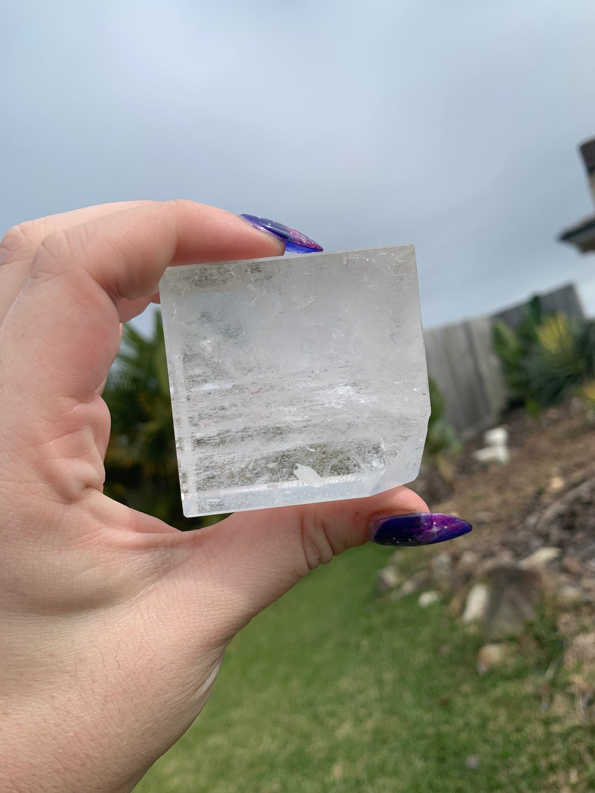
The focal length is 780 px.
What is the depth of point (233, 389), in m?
0.18
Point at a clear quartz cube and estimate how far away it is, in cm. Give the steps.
Location: (295, 378)
Edges: (178, 459), (416, 293)
Span in the image = sqrt((416 - 178)^2 + (459 - 293)^2) = 290 px
Real span: about 6.6 cm
Depth = focal length * real span / span in the image = 780 * 6.6 / 290 = 17.8 cm
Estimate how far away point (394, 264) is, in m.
0.18
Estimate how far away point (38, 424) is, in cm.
15.8
